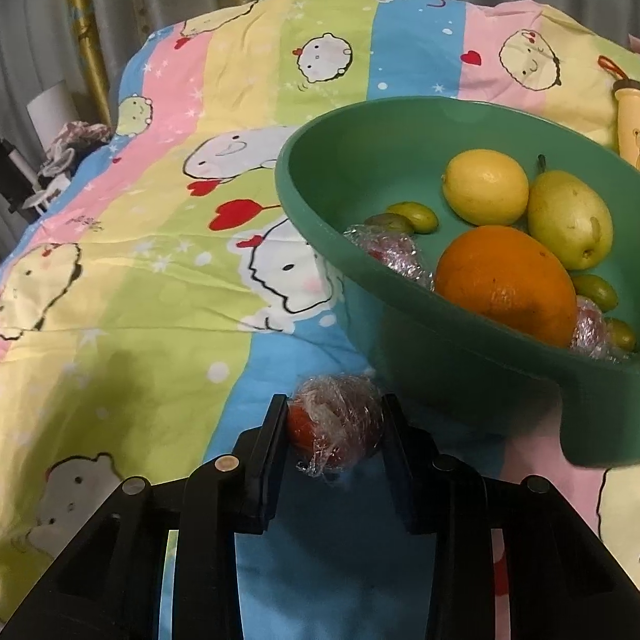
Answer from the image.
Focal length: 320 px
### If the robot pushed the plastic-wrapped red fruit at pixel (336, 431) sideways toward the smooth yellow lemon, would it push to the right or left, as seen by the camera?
right

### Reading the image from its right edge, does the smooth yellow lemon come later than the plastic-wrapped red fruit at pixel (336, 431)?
no

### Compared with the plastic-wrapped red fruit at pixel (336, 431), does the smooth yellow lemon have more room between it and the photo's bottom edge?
yes

